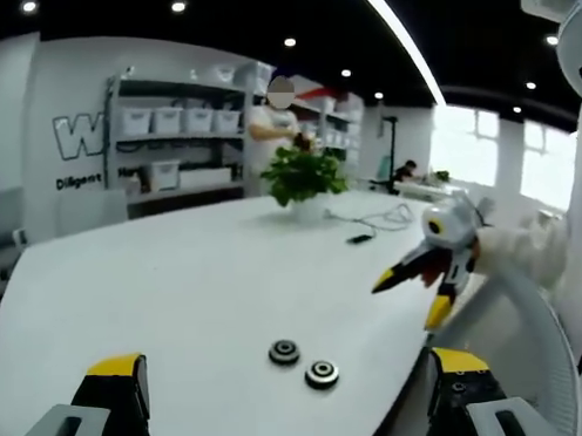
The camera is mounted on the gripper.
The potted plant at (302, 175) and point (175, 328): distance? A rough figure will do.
approximately 73 cm
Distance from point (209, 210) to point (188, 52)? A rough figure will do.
approximately 246 cm
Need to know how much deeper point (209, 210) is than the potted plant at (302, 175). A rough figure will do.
approximately 26 cm
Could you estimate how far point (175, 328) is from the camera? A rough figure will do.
approximately 36 cm
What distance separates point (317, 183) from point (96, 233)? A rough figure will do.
approximately 93 cm
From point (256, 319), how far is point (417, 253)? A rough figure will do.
approximately 29 cm
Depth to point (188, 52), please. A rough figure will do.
approximately 236 cm
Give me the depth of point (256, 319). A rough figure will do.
approximately 41 cm
